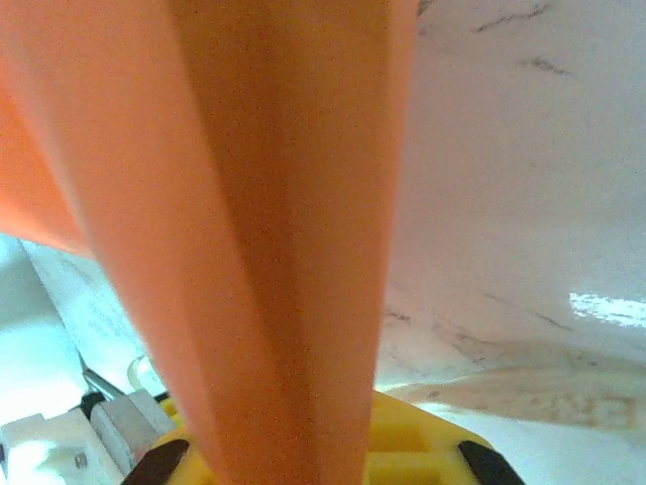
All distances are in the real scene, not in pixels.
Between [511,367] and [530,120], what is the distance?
0.080 metres

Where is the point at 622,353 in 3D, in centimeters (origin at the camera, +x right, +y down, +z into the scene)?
(8.2, 2.9, 10.7)

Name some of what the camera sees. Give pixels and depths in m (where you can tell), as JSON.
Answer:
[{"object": "orange paper", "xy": [273, 202]}, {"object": "ribbon", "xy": [525, 395], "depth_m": 0.133}]

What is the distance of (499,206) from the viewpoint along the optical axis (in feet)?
0.368

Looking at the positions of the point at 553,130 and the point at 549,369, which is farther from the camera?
the point at 549,369

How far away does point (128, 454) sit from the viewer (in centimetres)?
15.9

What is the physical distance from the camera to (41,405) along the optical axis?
2.220ft

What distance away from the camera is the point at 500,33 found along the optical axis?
9.5cm

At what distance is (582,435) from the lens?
0.125 m

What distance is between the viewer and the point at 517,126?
0.331 feet

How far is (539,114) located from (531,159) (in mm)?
11

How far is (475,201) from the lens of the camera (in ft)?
0.381

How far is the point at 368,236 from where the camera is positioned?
0.140 m

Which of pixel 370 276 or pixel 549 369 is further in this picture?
pixel 370 276

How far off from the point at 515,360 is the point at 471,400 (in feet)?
0.096

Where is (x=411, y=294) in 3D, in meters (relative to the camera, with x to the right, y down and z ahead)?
(0.033, 0.018, 0.146)

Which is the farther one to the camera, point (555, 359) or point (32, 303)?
point (32, 303)

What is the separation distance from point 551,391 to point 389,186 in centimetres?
8.4
